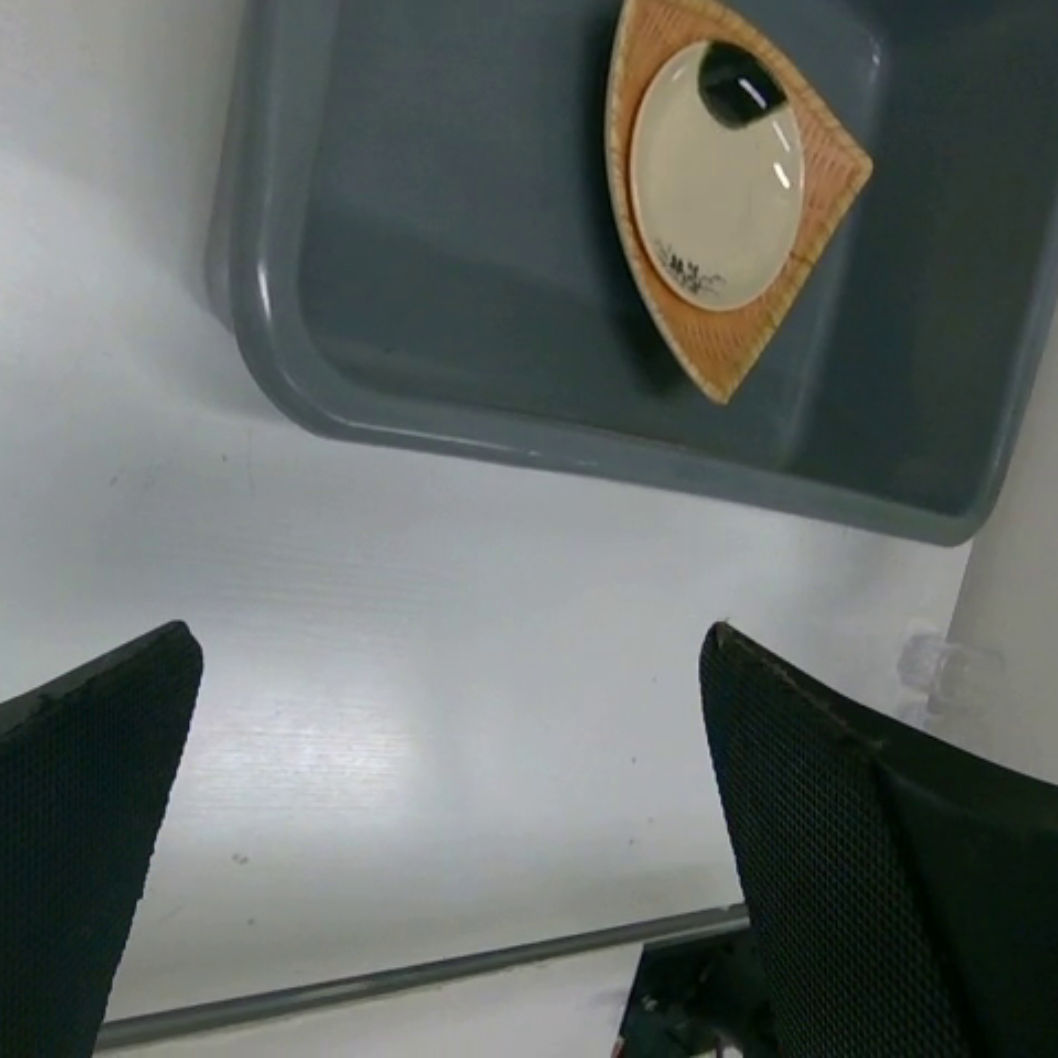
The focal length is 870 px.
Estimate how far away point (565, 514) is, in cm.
53.3
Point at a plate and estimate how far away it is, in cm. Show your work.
Pixel: (715, 153)
Endpoints: (717, 42), (717, 309)
Apparent size = 309 - 42 = 267 px
Physical size: about 14.5 cm
Distance from the camera = focal length * physical size / apparent size = 870 * 14.5 / 267 = 47.2 cm
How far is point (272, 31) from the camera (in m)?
0.233
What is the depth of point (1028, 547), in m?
0.835
